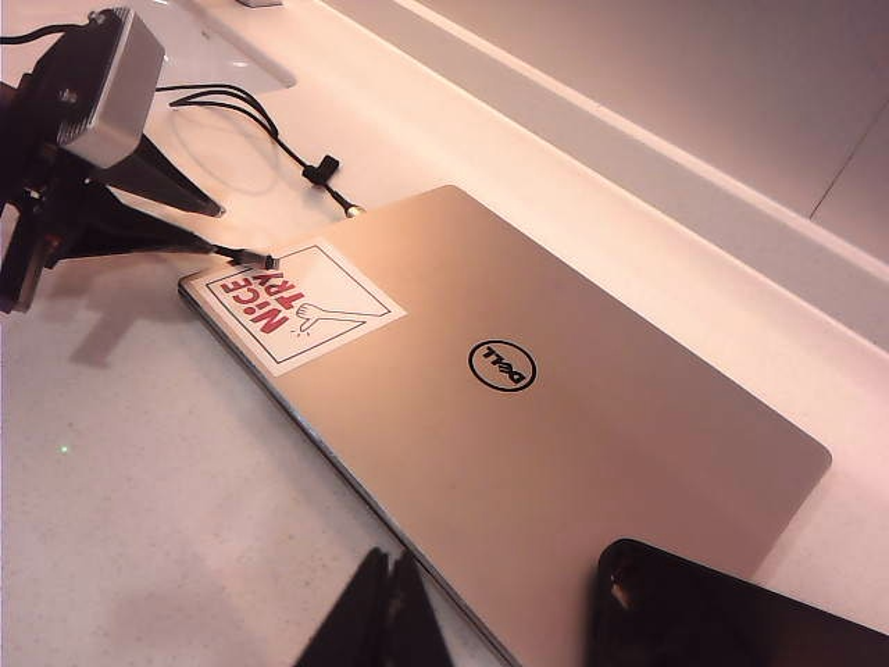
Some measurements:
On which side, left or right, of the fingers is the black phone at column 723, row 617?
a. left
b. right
b
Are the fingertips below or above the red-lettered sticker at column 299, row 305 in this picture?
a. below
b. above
a
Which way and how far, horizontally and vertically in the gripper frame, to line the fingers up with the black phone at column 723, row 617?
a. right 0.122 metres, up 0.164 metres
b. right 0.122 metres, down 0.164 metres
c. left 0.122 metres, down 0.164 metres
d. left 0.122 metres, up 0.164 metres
b
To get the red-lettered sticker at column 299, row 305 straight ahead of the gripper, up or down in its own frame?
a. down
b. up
a
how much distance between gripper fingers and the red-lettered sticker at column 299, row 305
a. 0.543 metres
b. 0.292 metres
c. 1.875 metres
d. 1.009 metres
b
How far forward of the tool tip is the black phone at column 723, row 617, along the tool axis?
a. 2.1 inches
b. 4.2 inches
b
